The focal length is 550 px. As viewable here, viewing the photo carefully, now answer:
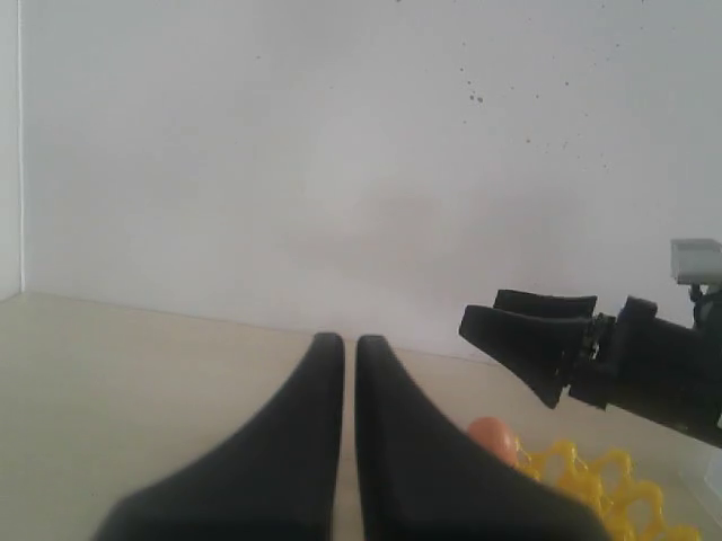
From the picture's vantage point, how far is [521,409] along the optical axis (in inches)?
23.64

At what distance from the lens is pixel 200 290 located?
69.3 centimetres

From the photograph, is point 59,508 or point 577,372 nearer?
point 577,372

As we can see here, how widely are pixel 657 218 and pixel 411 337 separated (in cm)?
31.7

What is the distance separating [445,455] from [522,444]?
51.9 cm

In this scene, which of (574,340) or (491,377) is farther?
(491,377)

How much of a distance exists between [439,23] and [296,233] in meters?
0.28

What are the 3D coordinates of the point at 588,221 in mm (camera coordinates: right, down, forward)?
(265, -28, 646)

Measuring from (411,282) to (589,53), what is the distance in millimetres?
319

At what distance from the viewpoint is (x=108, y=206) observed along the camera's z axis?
66.9 centimetres

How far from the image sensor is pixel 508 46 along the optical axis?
0.60 metres

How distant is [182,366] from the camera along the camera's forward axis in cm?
58.4

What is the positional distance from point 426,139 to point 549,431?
336mm

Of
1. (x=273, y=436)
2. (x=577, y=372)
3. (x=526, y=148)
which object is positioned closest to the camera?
(x=273, y=436)

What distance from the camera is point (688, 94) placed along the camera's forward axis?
0.60 meters

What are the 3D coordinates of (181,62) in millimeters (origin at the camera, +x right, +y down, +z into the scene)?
(-197, -203, 621)

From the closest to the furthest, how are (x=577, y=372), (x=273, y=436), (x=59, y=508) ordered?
1. (x=273, y=436)
2. (x=577, y=372)
3. (x=59, y=508)

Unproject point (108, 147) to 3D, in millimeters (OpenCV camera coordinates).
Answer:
(-290, -115, 650)

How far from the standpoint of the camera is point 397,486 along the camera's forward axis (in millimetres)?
59

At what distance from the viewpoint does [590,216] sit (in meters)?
0.64

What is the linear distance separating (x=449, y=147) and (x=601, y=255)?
0.22 meters

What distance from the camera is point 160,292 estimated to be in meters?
0.70
